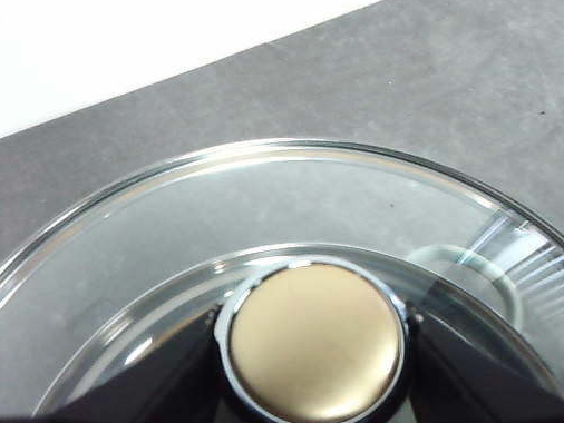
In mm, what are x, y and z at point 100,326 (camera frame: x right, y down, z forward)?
(-60, 38, 173)

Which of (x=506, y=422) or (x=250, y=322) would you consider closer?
(x=506, y=422)

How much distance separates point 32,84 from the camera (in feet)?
1.727

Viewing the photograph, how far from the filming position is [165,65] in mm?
596

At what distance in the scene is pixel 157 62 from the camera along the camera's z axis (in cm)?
58.8

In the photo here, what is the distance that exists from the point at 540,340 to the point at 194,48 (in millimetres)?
532

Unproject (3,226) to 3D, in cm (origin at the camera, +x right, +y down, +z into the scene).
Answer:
(-24.4, 1.3, 46.5)

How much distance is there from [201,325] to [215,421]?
0.022 meters

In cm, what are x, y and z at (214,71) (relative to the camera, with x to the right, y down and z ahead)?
(-7.9, -16.5, 60.6)

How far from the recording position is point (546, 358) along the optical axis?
0.157 meters

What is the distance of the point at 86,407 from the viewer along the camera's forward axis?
0.083m

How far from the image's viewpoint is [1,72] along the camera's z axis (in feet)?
1.648

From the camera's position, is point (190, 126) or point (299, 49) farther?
point (299, 49)

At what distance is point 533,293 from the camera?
167 millimetres

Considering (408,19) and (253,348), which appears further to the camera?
(408,19)

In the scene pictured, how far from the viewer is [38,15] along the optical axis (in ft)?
1.595

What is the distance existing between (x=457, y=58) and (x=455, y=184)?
48.3 centimetres

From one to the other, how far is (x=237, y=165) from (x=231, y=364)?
11.0 centimetres

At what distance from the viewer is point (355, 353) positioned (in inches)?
3.99

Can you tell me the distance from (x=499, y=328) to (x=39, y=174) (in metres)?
0.462

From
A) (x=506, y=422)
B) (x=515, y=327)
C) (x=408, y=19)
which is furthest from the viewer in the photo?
(x=408, y=19)

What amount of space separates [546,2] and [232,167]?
691 mm

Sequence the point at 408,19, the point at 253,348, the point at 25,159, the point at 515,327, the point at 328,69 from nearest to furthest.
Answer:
the point at 253,348
the point at 515,327
the point at 25,159
the point at 328,69
the point at 408,19
